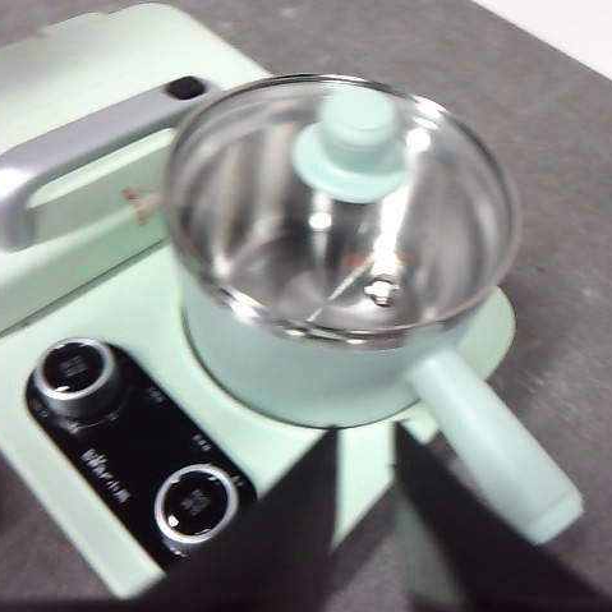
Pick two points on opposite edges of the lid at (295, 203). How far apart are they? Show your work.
Physical size: about 15.4 cm
Opposite edges: (165, 186), (516, 232)
Apparent size = sqrt((516 - 165)^2 + (232 - 186)^2) = 354 px
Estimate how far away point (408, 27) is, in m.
0.624
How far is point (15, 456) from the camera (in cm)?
25.6
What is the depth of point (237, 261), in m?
0.291
